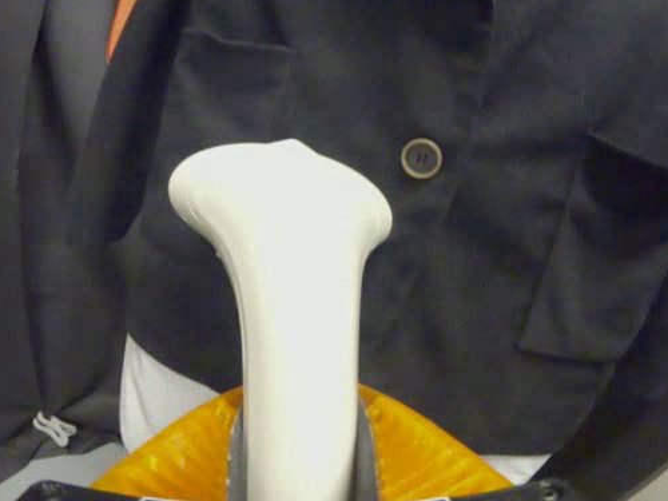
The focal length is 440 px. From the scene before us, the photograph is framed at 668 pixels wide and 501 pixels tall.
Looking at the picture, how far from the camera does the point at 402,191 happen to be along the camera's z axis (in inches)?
9.44

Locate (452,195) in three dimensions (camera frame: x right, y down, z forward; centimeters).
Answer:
(6.6, -3.4, 23.5)

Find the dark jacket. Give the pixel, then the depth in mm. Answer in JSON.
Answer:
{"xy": [404, 131], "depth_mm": 235}

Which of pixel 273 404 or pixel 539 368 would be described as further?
pixel 539 368

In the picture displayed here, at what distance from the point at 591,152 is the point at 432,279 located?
0.13 m

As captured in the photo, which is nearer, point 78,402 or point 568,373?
point 568,373

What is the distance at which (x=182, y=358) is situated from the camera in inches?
10.80

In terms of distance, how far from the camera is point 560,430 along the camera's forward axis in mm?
253

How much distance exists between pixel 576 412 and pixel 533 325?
0.09 m

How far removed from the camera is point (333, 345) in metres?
0.12

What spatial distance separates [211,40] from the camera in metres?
0.24

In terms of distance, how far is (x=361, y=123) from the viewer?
237mm

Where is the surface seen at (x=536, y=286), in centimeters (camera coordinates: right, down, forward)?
(12.1, 2.6, 24.3)

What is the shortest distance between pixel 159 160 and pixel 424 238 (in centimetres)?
17.2

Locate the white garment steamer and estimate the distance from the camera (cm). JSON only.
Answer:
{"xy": [285, 319], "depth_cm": 12.3}

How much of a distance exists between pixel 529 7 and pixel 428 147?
0.13 m

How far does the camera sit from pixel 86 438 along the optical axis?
1.12m

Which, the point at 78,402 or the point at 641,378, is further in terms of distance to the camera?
the point at 78,402

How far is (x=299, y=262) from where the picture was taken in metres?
0.13
